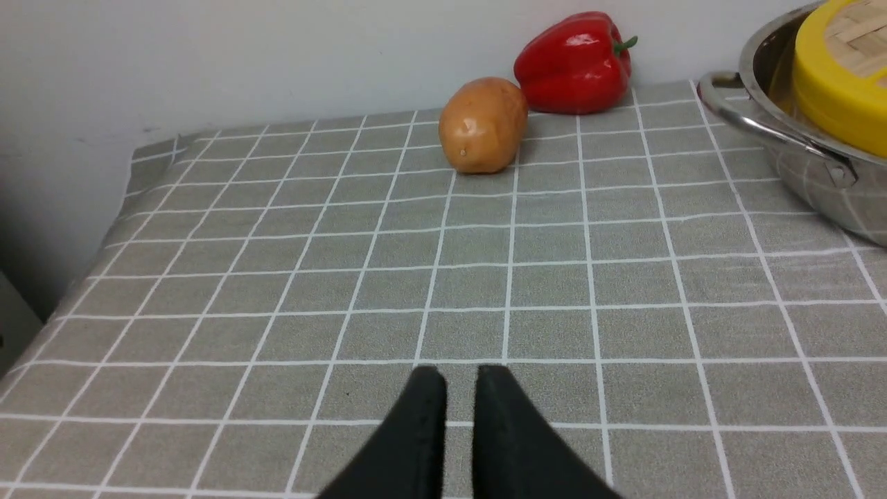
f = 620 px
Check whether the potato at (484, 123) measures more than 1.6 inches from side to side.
yes
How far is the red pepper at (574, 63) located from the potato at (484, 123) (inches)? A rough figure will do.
roughly 4 inches
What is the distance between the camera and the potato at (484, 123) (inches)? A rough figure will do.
roughly 17 inches
